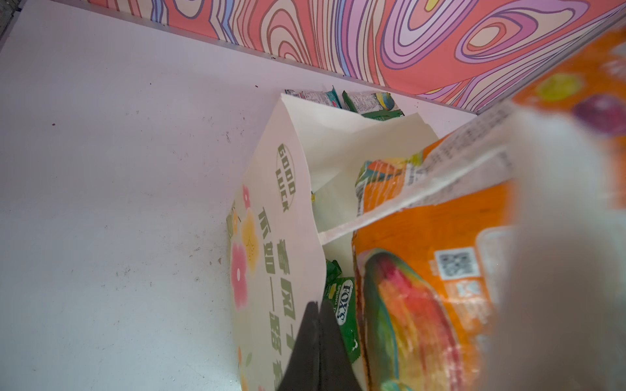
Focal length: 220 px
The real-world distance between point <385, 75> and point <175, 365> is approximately 722 millimeters.
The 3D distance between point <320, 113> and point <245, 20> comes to 462 millimeters.
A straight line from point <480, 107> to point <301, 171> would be 951 millimeters long.
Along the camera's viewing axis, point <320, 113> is 132 millimeters out.
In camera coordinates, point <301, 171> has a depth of 103 millimeters.
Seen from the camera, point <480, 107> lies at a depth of 782 millimeters.
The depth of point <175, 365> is 263 millimeters.
